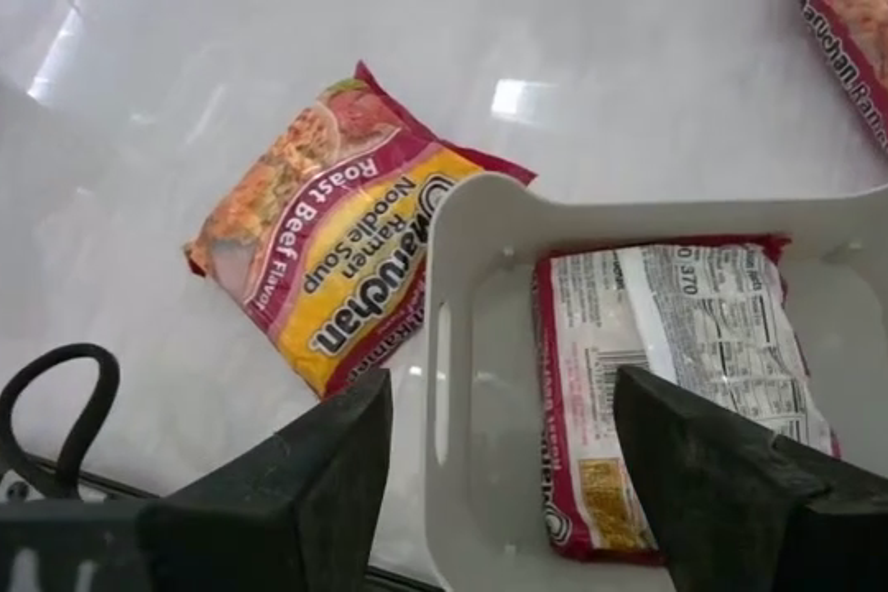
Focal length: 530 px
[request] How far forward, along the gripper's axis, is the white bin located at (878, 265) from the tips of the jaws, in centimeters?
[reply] 12.4 centimeters
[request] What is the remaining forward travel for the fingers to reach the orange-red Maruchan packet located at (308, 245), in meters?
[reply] 0.137 meters
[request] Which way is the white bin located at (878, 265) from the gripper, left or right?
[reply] Right
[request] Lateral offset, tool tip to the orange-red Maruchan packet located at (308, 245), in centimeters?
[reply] Left: 7.6 centimeters
